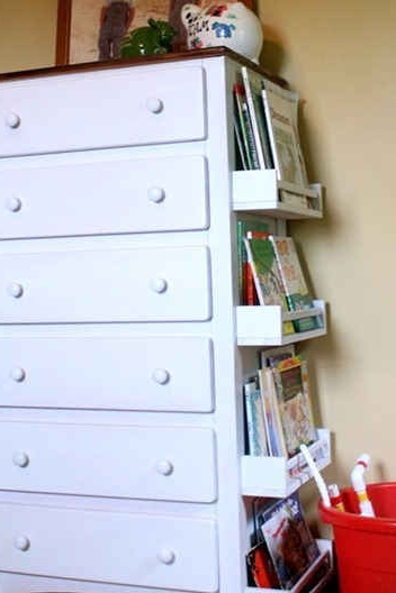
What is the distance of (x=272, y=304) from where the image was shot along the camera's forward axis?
77.3 inches

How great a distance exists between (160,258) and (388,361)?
2.19ft

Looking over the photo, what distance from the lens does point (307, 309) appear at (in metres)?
2.14

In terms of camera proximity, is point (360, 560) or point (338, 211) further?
point (338, 211)

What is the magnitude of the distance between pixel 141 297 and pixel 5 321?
35cm

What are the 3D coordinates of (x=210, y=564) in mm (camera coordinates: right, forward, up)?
(26, 1919, -552)

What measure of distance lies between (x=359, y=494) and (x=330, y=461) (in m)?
0.24

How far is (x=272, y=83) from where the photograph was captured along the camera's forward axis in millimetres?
2163

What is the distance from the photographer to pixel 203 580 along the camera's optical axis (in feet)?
6.32

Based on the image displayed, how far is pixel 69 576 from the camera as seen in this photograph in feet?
6.71

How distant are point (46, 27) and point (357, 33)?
87cm

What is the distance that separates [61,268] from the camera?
2013 mm

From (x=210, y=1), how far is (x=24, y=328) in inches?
37.9

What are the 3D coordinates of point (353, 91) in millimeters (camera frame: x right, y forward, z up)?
(380, 2241, 501)

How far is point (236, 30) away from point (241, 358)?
29.6 inches

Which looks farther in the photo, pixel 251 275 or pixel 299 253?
pixel 299 253

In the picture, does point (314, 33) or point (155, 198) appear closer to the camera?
point (155, 198)

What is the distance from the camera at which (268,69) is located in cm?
230

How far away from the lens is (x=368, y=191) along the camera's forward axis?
2.24 metres

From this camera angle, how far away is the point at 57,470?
6.69 feet

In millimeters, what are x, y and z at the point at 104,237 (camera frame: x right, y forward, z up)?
(-205, 1996, 129)
